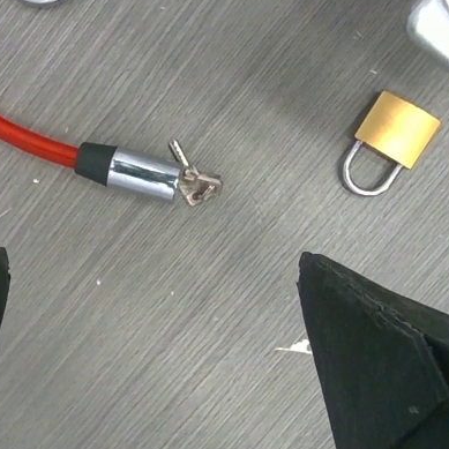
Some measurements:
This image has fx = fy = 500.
A gripper closing on the padlock at pixel <396, 131> needs an opening of about 4 cm.
In the real world, the longest dimension of the padlock at pixel <396, 131> is about 6 cm.
